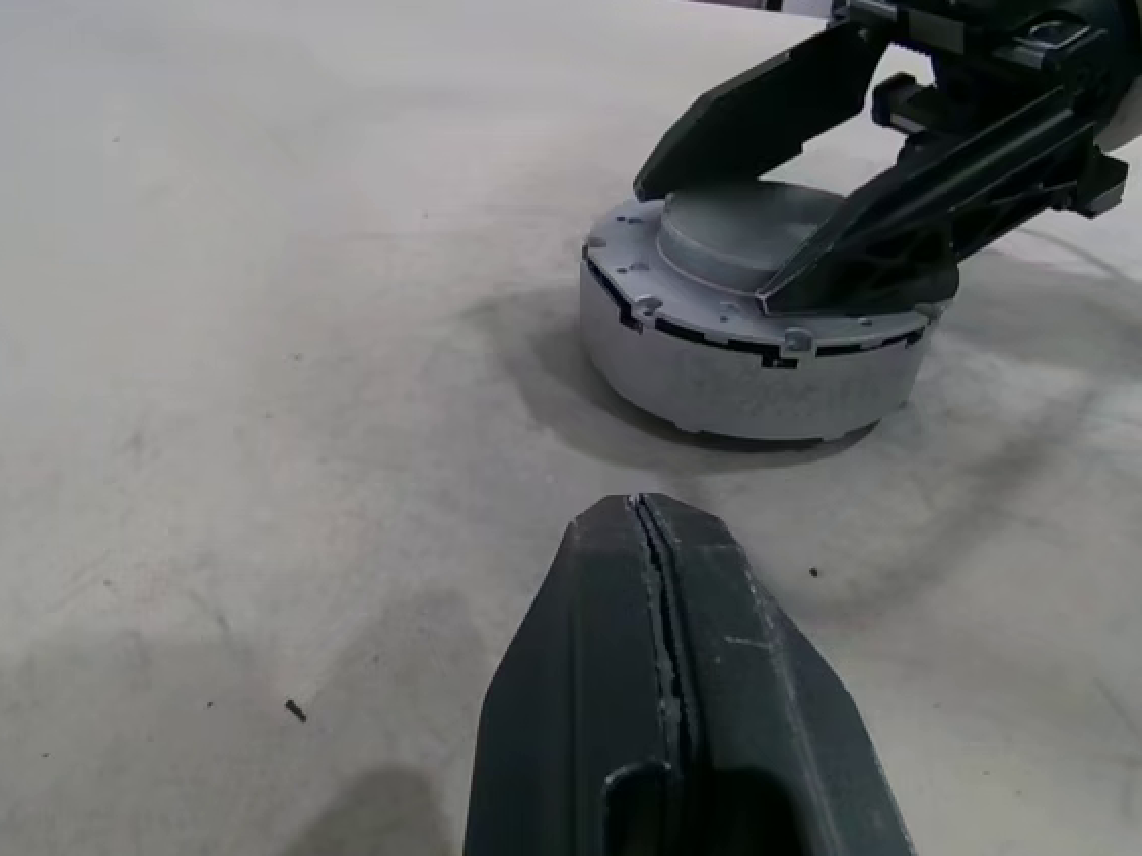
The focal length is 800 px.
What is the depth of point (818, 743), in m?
0.060
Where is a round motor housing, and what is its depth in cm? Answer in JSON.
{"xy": [682, 339], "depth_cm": 17.0}
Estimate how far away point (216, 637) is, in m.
0.136
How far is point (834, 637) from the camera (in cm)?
14.5
